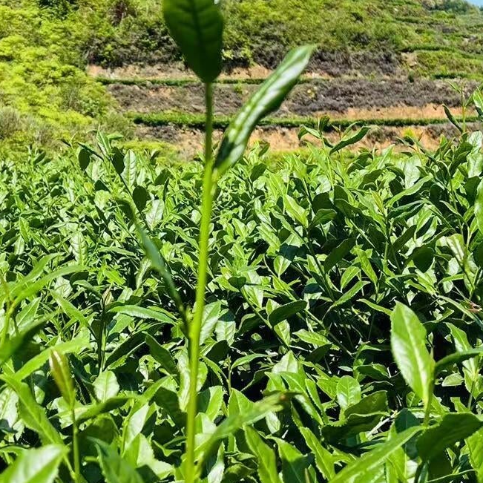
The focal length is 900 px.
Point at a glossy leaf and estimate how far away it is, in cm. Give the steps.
Location: (261, 107)
Edge pixels: (214, 170), (307, 45)
Size in the image = √((307 - 214)² + (170 - 45)²) = 156 px
Physical size ≈ 4.9 cm
Depth = focal length · physical size / size in the image = 900 · 4.9 / 156 = 28.3 cm
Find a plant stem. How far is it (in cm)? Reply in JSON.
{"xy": [197, 319], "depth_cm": 29.2}
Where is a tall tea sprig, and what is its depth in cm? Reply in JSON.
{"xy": [208, 58], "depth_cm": 26.9}
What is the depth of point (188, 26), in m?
0.268
